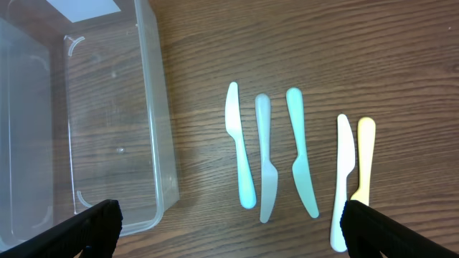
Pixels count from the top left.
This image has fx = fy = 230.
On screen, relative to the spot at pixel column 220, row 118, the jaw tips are lower.
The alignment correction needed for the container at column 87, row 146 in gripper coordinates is 21.5 cm left and 10.1 cm down.
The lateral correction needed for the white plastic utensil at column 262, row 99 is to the right.
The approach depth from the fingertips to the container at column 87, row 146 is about 23.5 cm.
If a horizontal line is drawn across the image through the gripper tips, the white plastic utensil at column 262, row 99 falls above it.
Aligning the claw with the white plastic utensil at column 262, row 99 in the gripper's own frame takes 4.7 cm right and 3.0 cm down.
